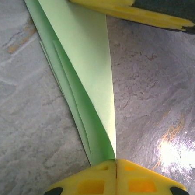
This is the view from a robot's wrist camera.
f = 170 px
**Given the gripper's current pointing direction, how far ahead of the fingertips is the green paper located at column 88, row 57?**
1 in

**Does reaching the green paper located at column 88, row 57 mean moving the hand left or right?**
left

